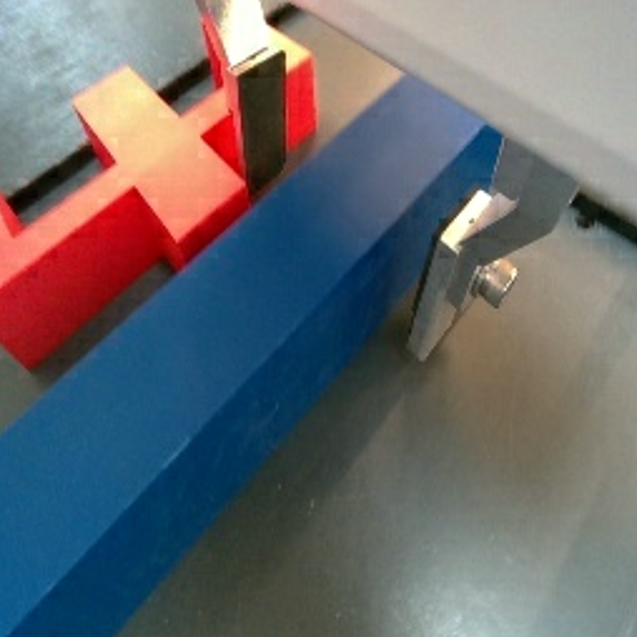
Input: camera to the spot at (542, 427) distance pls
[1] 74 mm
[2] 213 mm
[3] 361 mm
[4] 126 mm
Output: [4]
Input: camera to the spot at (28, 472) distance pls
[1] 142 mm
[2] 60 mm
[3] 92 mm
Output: [3]
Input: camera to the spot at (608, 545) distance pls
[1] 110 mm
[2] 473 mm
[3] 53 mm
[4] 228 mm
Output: [1]
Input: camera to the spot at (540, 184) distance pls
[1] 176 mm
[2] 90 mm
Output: [2]
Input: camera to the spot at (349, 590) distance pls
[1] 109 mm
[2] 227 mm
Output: [1]
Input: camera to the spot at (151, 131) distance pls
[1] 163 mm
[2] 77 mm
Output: [1]
